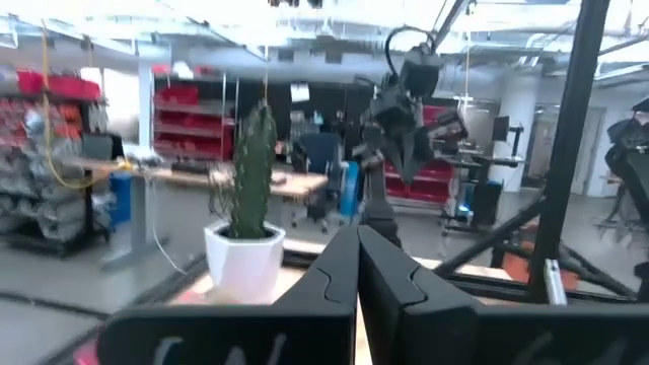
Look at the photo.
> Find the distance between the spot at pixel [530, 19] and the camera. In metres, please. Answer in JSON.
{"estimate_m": 4.30}
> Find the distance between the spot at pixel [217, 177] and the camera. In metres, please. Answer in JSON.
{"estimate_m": 2.31}
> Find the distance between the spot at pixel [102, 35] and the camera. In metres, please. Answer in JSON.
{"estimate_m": 5.10}
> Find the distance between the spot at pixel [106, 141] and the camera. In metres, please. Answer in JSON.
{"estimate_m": 2.57}
